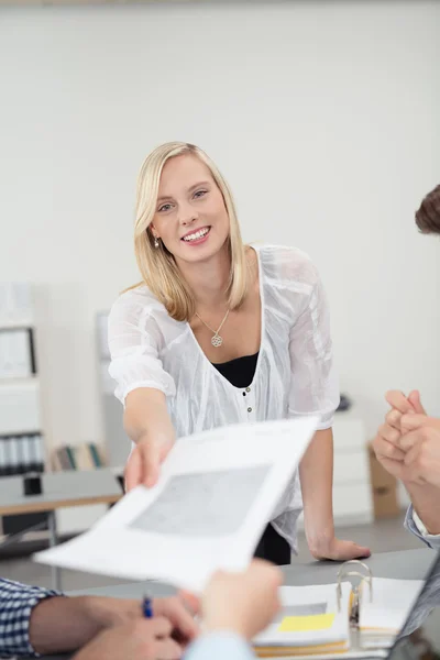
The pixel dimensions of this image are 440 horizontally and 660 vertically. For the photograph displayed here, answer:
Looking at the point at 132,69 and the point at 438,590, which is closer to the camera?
the point at 438,590

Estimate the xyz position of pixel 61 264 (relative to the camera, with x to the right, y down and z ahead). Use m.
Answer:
(-0.94, -0.39, 4.91)

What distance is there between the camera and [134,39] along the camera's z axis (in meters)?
4.98

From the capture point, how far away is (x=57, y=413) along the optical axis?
493cm

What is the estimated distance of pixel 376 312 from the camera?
5223mm

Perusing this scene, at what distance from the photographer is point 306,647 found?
110 centimetres

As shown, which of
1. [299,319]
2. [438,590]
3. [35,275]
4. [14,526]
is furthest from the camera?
[35,275]

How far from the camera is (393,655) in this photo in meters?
0.94

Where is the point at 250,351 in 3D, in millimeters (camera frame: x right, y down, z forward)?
(68, 48, 1868)

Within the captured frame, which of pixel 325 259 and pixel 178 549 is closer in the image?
pixel 178 549

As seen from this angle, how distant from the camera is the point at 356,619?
1.18 meters

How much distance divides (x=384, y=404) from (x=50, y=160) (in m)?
2.55

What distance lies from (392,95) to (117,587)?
4.37 metres

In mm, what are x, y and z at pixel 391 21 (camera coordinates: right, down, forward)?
(1081, -1949, 5223)

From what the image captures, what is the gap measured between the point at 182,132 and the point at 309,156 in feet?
2.64

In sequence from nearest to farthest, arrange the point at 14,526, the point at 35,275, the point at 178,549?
the point at 178,549 → the point at 14,526 → the point at 35,275

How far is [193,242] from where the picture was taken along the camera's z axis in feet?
5.76

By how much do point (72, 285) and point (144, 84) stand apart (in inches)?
51.0

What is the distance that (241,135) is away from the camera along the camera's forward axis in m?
5.08

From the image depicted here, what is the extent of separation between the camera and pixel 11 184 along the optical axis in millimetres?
4883

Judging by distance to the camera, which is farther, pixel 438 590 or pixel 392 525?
pixel 392 525

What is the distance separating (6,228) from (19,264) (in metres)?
0.23

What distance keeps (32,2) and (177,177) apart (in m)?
3.64
